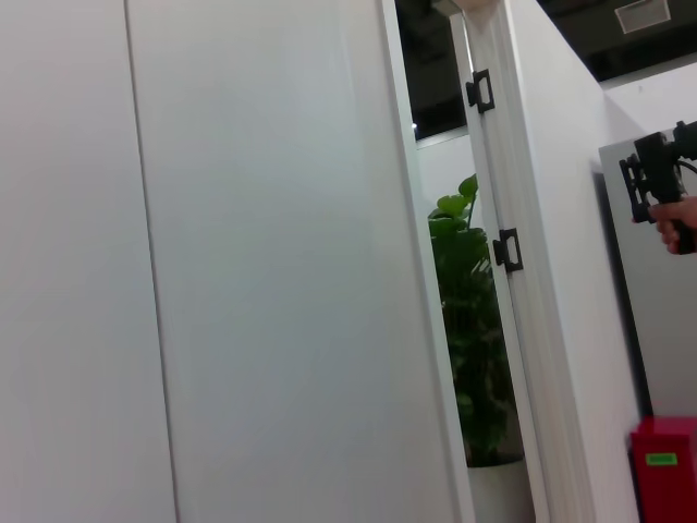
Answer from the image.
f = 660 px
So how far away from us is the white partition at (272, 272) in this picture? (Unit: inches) 28.4 inches
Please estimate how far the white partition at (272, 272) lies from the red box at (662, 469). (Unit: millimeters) 2206 millimeters
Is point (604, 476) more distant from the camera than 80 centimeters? Yes
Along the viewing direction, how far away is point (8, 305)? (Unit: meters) 0.443 meters
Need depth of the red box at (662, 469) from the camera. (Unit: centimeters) 241.6 centimeters
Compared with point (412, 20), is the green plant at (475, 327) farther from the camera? No
